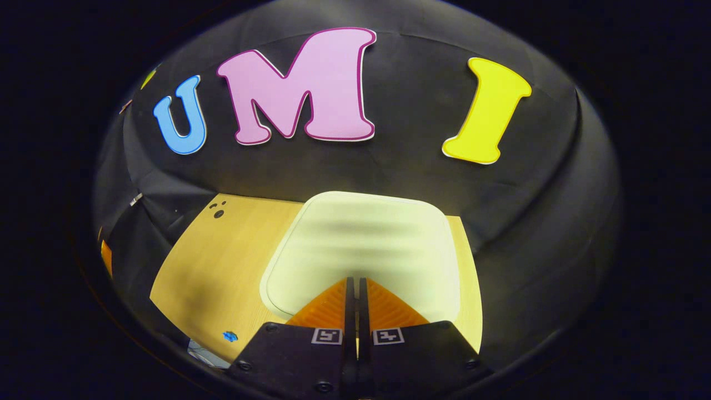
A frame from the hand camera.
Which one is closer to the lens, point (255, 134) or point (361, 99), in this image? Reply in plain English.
Pretty sure it's point (361, 99).

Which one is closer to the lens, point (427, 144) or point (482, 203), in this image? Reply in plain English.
Pretty sure it's point (427, 144).

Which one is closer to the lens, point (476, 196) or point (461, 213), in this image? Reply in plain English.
Pretty sure it's point (476, 196).

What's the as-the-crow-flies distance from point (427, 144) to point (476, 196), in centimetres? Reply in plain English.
It's about 25.9 cm.

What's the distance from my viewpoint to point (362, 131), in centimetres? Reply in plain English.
About 32.1 cm from the camera.

